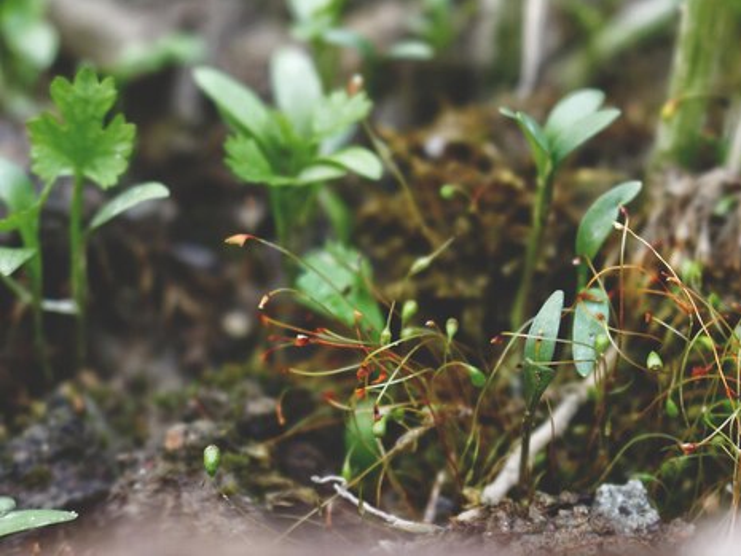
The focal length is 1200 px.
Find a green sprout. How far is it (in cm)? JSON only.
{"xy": [83, 161], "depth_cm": 16.5}
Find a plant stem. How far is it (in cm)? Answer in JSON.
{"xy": [78, 263], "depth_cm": 17.2}
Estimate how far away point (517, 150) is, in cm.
20.2
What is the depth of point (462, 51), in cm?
22.3
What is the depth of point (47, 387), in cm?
18.0
